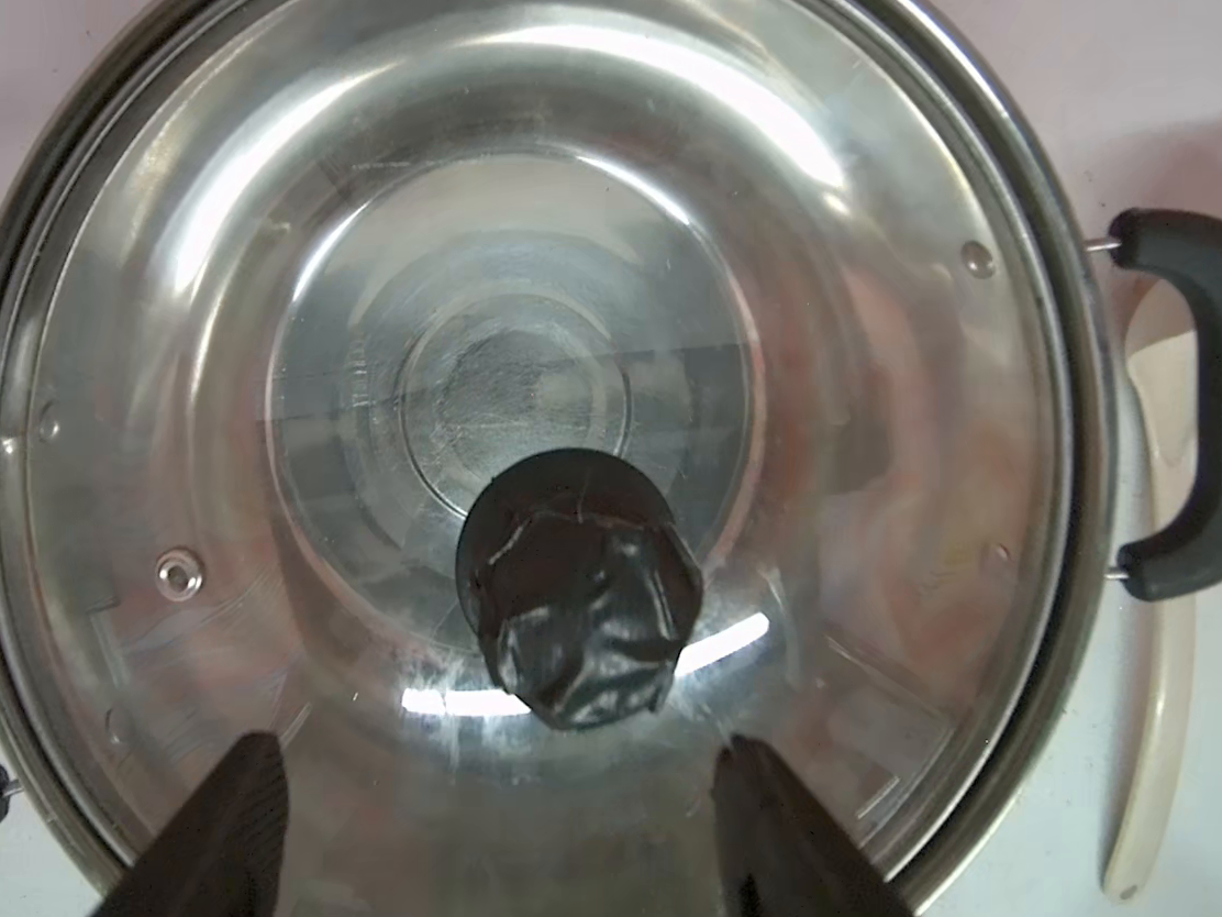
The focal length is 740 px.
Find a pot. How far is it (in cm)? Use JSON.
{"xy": [678, 282], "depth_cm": 27.7}
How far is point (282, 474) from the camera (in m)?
0.27
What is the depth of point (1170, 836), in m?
0.33
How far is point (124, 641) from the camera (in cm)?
19.8
